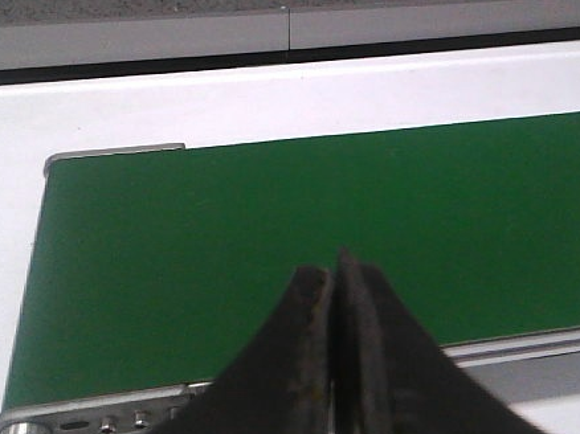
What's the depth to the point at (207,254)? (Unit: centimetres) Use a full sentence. The distance from the camera to the point at (207,254) is 34.2 cm.
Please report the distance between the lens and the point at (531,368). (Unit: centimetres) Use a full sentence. The distance from the camera to the point at (531,368) is 35.1 cm.
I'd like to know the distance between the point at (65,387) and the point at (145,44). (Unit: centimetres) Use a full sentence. The distance from the point at (65,387) to the point at (145,44) is 32.2 cm.
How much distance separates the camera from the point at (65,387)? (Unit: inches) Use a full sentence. The estimated depth of the point at (65,387) from the camera is 11.7 in.
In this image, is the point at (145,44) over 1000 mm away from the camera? Nope
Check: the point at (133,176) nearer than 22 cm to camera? Nope
